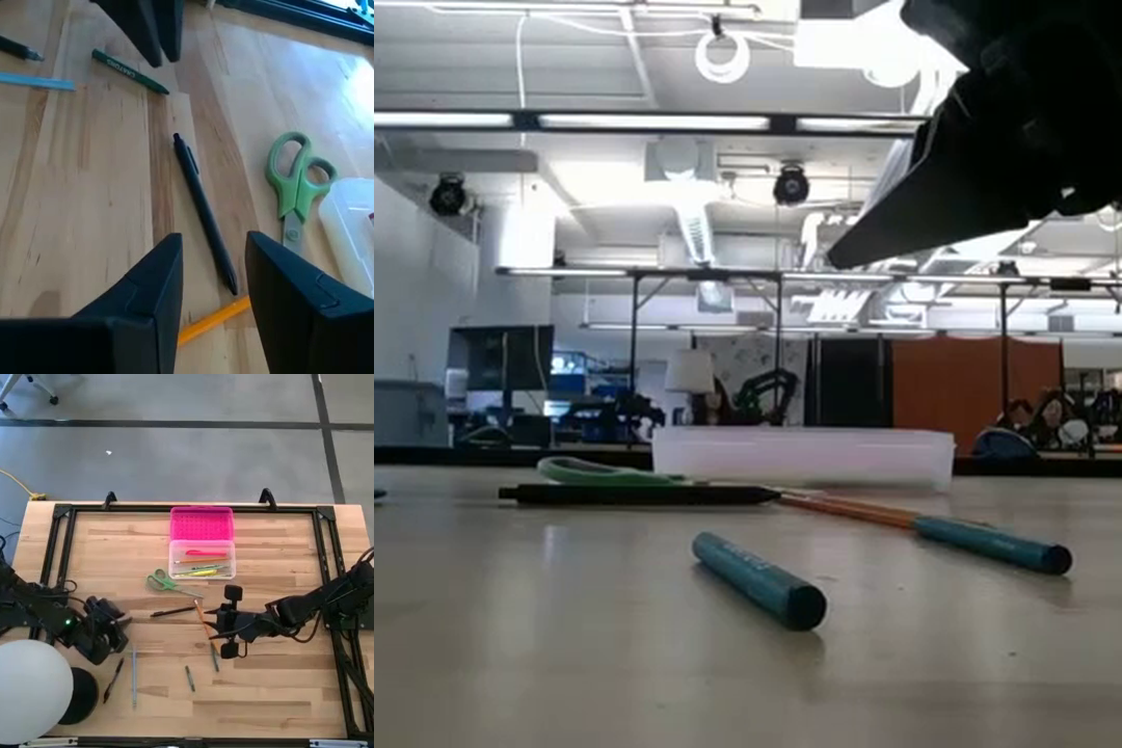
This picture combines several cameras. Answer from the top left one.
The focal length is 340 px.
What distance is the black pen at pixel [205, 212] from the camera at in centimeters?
25.8 cm
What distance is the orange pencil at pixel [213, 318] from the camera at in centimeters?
21.3 cm
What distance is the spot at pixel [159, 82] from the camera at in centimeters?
34.5 cm
